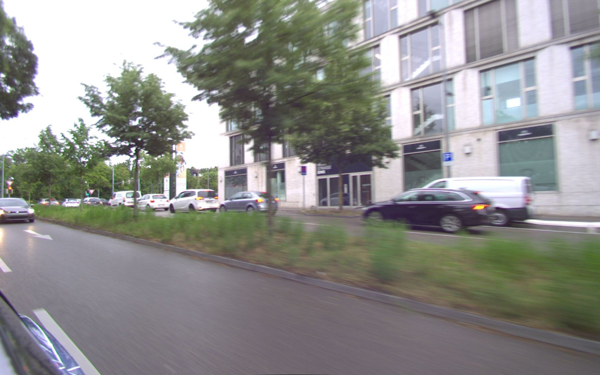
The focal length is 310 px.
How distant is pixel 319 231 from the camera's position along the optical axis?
7.41m

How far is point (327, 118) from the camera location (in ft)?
25.5

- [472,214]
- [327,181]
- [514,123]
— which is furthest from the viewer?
[327,181]

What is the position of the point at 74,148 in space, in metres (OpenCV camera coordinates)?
(-13.00, -2.16, 18.32)

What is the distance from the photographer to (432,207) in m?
10.5

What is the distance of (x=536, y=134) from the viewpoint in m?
16.8

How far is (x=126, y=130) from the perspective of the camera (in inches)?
497

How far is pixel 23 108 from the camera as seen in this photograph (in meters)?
15.2

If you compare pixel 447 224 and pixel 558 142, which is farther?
pixel 558 142

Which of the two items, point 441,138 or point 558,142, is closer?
point 558,142

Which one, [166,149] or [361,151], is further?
[361,151]

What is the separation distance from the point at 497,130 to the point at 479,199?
10.5 meters

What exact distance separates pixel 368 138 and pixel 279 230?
9.48 m

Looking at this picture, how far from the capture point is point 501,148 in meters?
18.0

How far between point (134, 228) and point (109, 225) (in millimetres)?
2486

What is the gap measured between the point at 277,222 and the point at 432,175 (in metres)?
15.4

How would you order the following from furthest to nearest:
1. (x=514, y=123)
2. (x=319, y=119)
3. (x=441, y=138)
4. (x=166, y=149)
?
(x=441, y=138) → (x=514, y=123) → (x=166, y=149) → (x=319, y=119)

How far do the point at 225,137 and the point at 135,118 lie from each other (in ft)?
74.9

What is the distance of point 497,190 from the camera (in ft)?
38.2

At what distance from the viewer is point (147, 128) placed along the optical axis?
13.7 m

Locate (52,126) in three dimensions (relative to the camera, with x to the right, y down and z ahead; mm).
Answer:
(-19926, -4815, 25608)

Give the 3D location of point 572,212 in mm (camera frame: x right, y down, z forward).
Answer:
(13968, 1270, 15741)

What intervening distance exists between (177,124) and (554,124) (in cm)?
1877
